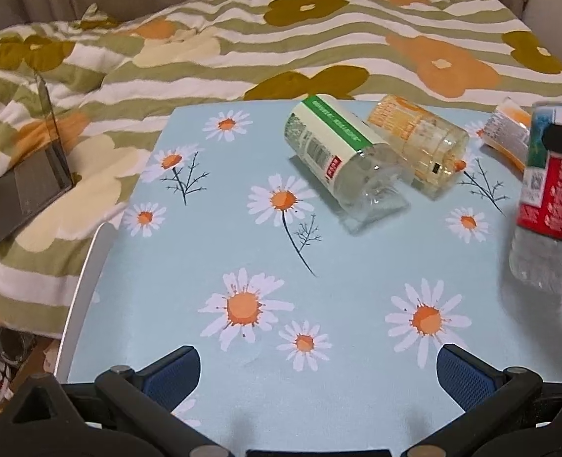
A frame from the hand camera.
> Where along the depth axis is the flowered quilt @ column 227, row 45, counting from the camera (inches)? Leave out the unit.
38
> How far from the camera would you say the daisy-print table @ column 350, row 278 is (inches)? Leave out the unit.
10
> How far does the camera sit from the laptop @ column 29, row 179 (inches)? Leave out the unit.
26
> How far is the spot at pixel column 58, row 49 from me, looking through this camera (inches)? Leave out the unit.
35
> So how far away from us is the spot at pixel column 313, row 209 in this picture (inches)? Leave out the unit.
12
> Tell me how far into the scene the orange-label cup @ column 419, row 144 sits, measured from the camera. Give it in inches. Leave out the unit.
11
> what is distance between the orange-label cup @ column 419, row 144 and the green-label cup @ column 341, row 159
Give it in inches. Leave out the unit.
3
